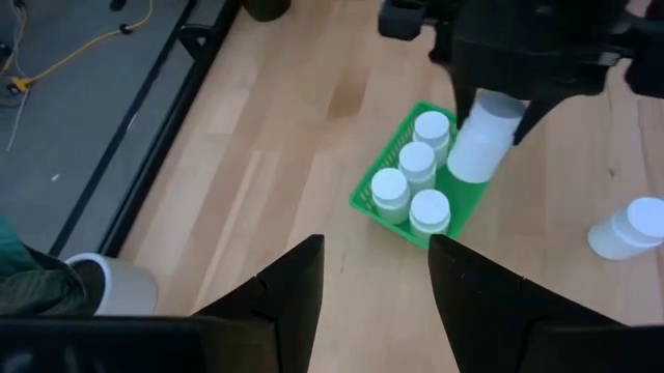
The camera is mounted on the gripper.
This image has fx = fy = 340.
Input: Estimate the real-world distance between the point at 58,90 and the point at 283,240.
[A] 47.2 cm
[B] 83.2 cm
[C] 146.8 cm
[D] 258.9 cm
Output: [D]
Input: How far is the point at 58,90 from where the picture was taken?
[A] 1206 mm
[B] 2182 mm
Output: [B]
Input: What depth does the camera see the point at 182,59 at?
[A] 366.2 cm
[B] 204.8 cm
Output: [B]
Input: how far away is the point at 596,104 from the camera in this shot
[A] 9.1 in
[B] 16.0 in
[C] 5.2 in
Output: [B]
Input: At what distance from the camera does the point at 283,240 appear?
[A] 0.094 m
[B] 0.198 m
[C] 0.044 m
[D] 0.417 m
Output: [D]
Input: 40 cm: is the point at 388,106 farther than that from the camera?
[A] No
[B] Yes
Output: [B]
